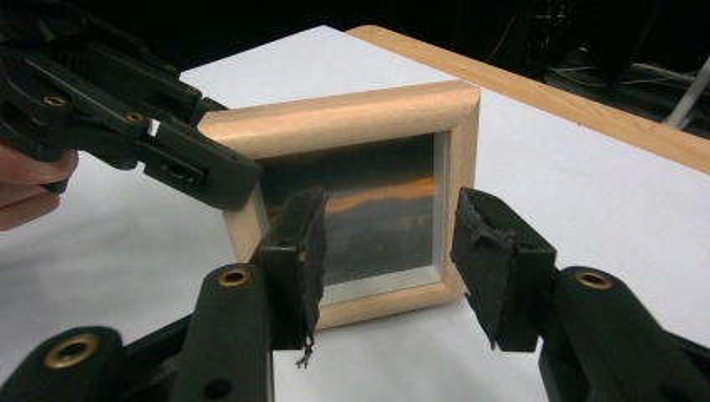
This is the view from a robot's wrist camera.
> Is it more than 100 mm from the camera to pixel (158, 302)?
Yes.
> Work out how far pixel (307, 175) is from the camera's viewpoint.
About 159 mm from the camera.
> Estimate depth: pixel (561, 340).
About 63 mm.
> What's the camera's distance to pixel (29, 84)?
112 mm from the camera.
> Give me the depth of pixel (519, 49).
Looks like 1419 mm.
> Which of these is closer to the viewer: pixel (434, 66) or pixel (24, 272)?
Pixel (24, 272) sits closer.
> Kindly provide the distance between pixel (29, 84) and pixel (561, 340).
Around 157 mm.
